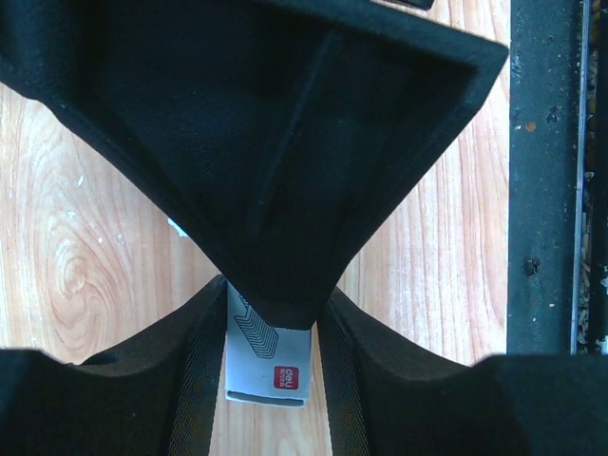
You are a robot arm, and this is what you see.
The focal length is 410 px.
Q1. Tell me the distance between the camera and the point at (x=379, y=268). Answer in cm. Reply in plain English.
A1. Seen from the camera, the point at (x=379, y=268) lies at a depth of 15.2 cm.

Q2. How much distance separates the camera from the point at (x=439, y=64) in cm? Reply in plain English.
A2. Relative to the camera, the point at (x=439, y=64) sits at a depth of 6.2 cm.

Q3. What is the direct line distance between the point at (x=122, y=306) and the point at (x=379, y=268) in cm? Reply in plain English.
A3. The point at (x=379, y=268) lies at a distance from the point at (x=122, y=306) of about 10.2 cm.

Q4. Looking at this photo, what's the depth of the point at (x=122, y=306) in cm? Reply in plain English.
A4. The point at (x=122, y=306) lies at roughly 15.9 cm from the camera.

Q5. How far apart, point to point, are the point at (x=241, y=88) and the point at (x=230, y=328) in cm? Reply in plain English.
A5. distance from the point at (x=241, y=88) to the point at (x=230, y=328) is roughly 9.0 cm

